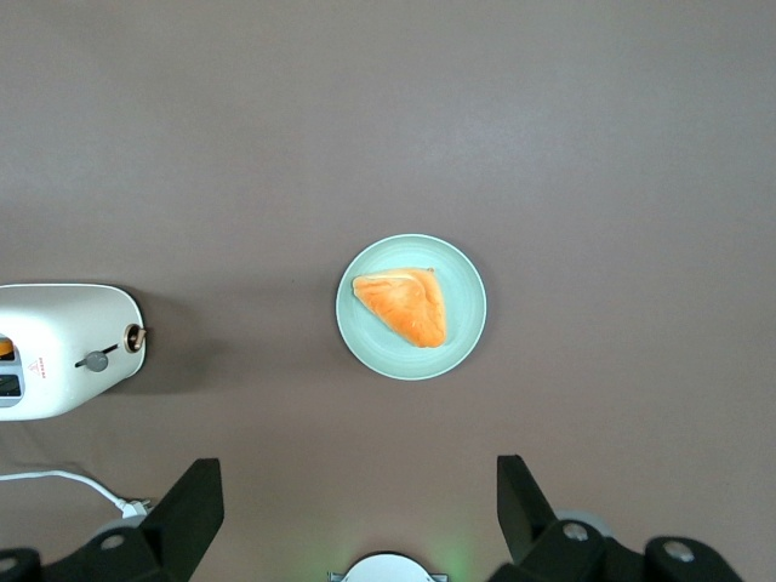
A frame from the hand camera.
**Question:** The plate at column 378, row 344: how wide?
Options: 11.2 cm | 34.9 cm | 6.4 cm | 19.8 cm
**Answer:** 19.8 cm

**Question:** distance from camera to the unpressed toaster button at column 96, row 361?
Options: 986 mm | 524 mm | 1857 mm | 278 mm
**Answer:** 524 mm

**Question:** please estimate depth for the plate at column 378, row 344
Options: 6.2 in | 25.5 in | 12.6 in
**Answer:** 25.5 in

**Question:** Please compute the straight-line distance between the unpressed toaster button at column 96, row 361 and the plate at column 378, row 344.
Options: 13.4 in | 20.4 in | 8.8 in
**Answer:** 13.4 in

